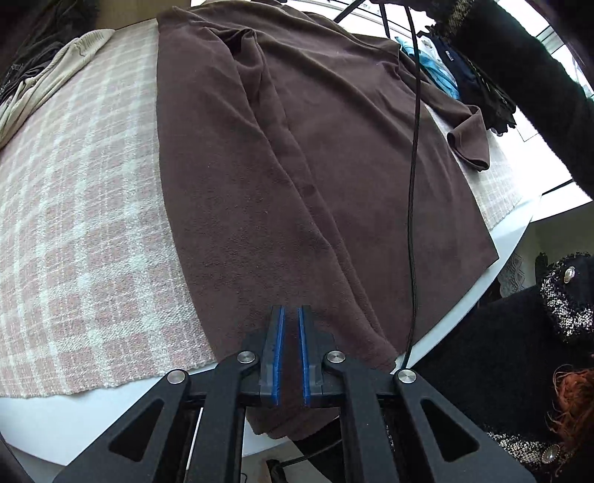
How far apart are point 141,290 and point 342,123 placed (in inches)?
8.09

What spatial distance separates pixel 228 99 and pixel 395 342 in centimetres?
22.2

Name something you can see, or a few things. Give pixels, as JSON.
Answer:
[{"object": "desk", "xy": [93, 420]}]

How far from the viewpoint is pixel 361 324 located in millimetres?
127

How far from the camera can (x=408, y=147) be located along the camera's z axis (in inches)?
7.71

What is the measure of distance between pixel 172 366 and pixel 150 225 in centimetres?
9.0

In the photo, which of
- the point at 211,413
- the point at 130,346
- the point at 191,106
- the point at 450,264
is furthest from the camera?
the point at 450,264

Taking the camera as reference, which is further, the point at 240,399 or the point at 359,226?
the point at 359,226

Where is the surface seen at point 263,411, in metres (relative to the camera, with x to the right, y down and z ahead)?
(-0.017, 0.092, 0.106)

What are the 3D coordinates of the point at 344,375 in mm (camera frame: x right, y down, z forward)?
(17, 42, 67)

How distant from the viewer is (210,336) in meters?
0.112

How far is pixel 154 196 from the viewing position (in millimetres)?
132

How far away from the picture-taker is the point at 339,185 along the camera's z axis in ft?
0.539

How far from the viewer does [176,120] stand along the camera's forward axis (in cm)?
13.2

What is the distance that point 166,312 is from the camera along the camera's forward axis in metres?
0.119

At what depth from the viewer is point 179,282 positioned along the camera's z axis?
12.5 centimetres

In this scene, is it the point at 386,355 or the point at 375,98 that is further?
the point at 375,98

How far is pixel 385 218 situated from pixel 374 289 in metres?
0.056
